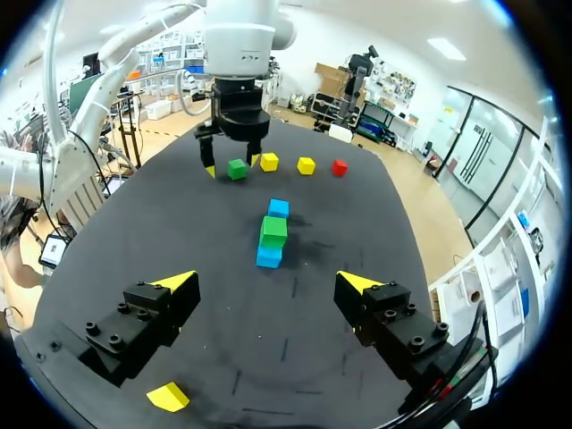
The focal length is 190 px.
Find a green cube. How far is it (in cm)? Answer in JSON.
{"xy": [273, 230], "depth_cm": 23.5}
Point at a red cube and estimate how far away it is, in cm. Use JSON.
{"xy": [338, 167], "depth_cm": 46.9}
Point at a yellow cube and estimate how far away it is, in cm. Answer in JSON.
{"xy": [307, 165], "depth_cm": 43.3}
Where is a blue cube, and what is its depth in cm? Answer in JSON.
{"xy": [279, 209], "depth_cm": 30.5}
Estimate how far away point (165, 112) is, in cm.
237.2
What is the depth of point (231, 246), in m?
0.273
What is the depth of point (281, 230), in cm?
23.7
